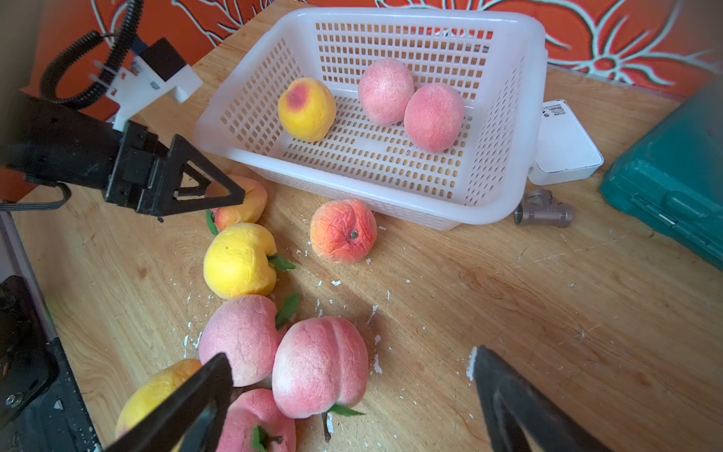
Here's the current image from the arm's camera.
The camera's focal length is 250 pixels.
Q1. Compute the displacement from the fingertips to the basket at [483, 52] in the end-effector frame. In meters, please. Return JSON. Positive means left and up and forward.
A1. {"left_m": -0.16, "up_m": 0.12, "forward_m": 0.31}

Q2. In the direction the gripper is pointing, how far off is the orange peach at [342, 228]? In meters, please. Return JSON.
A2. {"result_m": 0.16}

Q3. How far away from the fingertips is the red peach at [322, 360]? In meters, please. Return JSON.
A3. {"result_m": 0.11}

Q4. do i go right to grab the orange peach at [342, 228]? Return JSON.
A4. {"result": false}

